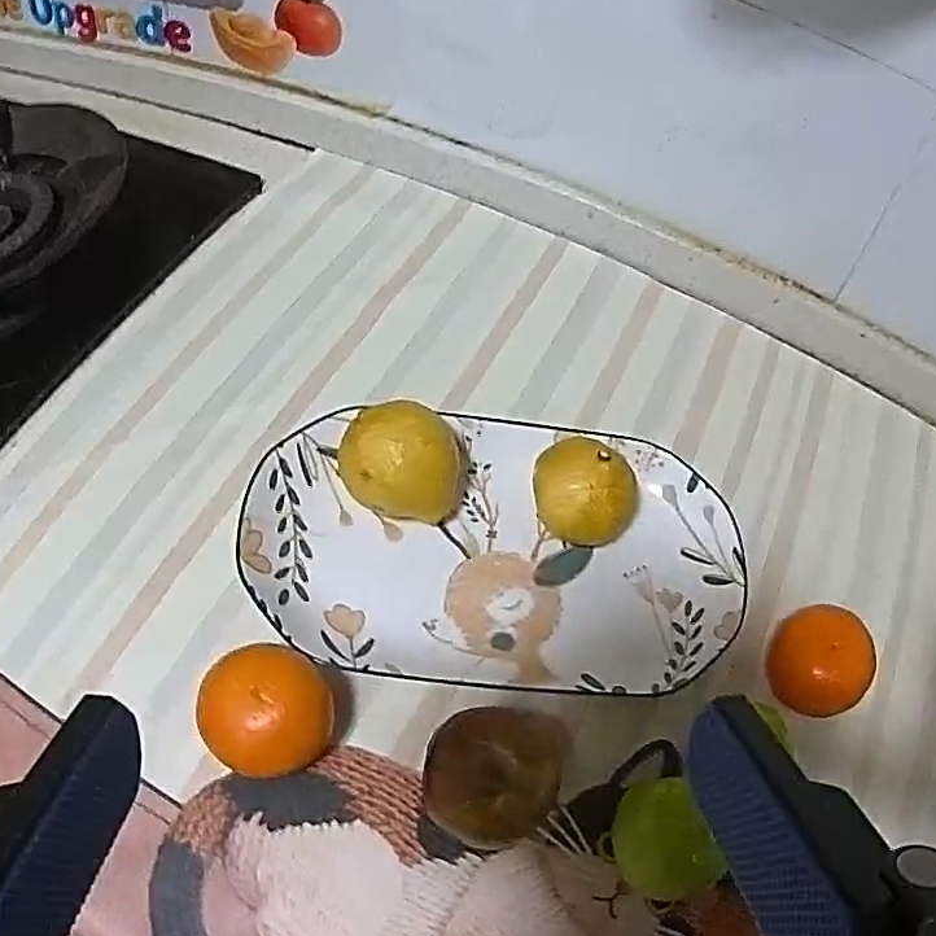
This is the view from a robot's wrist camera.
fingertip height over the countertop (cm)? ~26.8 cm
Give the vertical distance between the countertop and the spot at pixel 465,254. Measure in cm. ~0.0 cm
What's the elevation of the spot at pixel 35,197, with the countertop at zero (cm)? ~2.8 cm
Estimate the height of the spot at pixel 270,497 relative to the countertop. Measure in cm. ~2.1 cm
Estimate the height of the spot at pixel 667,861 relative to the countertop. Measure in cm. ~4.5 cm
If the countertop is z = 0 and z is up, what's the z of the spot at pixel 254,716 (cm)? ~4.5 cm
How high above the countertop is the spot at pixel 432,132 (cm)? ~4.4 cm
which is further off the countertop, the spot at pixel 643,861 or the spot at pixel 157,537 the spot at pixel 643,861
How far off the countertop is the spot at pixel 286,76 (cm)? ~5.6 cm
